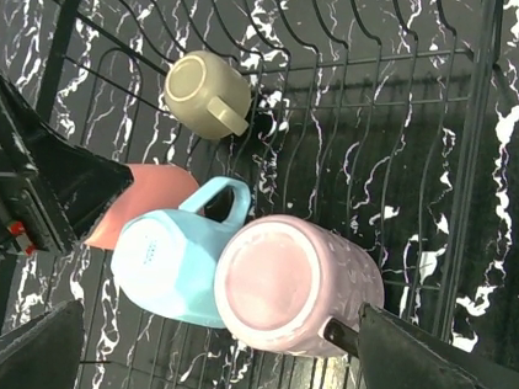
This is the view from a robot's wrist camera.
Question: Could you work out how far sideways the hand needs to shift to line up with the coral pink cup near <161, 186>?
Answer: left 4.7 cm

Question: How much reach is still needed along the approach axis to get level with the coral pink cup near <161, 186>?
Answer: about 21.2 cm

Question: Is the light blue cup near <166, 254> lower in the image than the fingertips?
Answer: no

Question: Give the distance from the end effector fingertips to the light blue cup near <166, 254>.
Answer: about 16.3 cm

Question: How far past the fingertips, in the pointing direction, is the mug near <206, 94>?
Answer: about 26.6 cm

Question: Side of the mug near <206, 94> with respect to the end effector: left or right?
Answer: left

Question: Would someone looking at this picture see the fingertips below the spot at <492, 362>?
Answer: no

